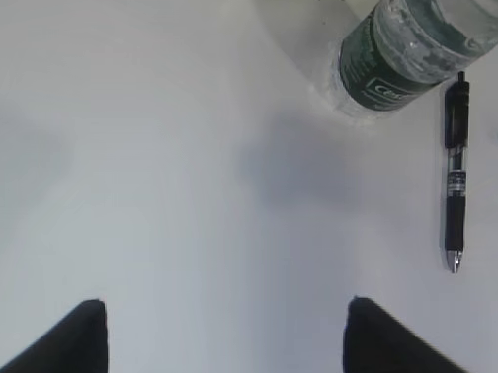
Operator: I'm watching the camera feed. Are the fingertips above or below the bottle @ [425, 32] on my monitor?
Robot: below
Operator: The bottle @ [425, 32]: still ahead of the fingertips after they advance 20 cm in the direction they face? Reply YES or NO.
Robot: NO
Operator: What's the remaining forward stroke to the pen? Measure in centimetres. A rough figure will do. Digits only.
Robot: 26
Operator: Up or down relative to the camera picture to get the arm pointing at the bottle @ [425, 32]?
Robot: up
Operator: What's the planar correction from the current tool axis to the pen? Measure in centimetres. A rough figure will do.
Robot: 17 to the right; 2 up
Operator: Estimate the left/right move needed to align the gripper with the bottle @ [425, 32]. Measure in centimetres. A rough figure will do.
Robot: 10 to the right
